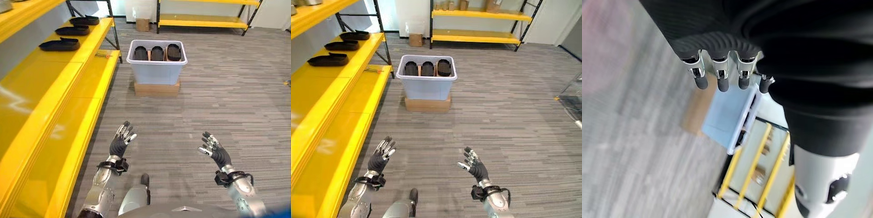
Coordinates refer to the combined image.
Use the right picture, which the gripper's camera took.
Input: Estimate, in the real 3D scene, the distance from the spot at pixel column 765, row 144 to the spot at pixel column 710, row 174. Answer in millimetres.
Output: 883 millimetres
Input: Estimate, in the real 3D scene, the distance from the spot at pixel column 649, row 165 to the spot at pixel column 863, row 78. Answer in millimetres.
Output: 976 millimetres
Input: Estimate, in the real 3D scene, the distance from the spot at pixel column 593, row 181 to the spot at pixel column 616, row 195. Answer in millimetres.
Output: 172 millimetres
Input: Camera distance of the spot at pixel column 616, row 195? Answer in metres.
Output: 0.695 metres
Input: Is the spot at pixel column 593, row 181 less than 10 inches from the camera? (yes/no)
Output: no
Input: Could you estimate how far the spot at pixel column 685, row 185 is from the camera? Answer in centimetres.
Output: 131.2 centimetres
